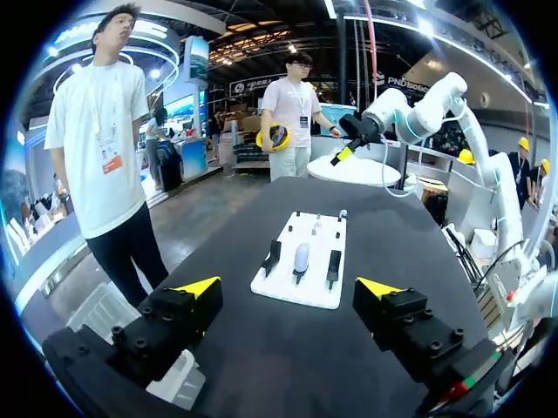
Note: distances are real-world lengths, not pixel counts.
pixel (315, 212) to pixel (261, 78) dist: 642.1 cm
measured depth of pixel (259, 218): 53.4 cm
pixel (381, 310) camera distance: 7.1 cm
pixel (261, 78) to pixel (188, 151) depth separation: 221.3 cm
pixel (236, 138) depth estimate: 359.7 cm
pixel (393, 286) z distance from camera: 28.2 cm
